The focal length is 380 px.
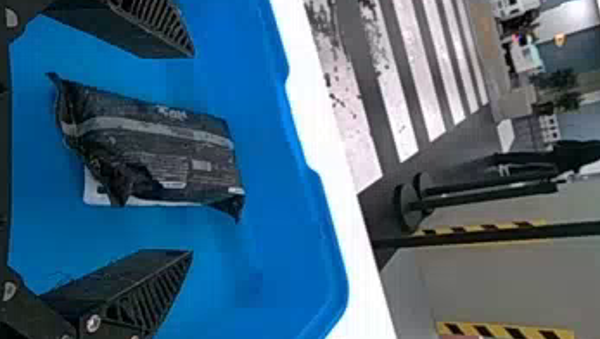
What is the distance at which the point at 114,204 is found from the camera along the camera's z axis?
0.220 meters

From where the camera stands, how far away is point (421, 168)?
284.3cm

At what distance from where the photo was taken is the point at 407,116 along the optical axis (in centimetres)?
277.0

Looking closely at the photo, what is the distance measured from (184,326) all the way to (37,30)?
21.6 centimetres

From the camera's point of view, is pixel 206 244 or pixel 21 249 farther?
pixel 206 244

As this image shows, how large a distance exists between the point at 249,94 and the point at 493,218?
2.344 metres

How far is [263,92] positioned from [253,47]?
37 millimetres

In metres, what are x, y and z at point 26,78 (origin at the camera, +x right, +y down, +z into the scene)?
(-0.159, -0.053, 0.226)

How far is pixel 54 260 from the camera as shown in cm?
22.3

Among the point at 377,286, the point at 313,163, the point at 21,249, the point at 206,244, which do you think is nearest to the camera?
the point at 21,249

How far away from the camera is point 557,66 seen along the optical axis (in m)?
10.396

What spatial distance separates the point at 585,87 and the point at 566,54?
110.0 centimetres

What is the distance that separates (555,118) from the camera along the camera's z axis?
35.073 feet

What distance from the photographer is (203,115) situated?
28.0 cm

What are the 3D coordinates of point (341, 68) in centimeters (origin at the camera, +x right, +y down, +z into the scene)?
(23.8, -57.8, 210.0)

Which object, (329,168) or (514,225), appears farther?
(514,225)

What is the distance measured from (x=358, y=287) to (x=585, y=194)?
2377 mm

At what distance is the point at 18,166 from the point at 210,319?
165 millimetres

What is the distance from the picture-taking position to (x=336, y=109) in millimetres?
1981

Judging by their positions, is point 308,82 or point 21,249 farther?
point 308,82

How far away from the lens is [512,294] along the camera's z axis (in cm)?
215.0

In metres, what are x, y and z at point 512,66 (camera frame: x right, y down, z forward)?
(4.689, -2.272, 7.830)

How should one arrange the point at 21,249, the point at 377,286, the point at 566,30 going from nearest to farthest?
the point at 21,249, the point at 377,286, the point at 566,30
